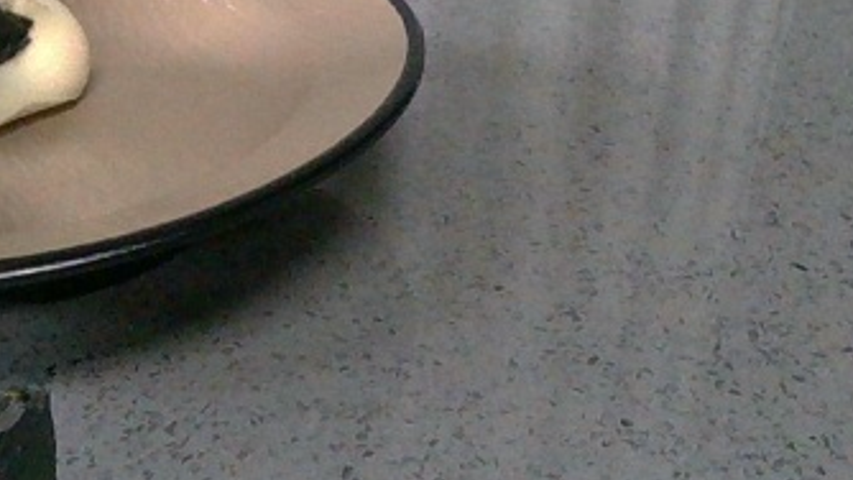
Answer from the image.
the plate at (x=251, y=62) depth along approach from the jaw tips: 21.8 cm
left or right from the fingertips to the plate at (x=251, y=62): left
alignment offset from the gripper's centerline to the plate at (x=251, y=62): 4.4 cm left / 5.4 cm down
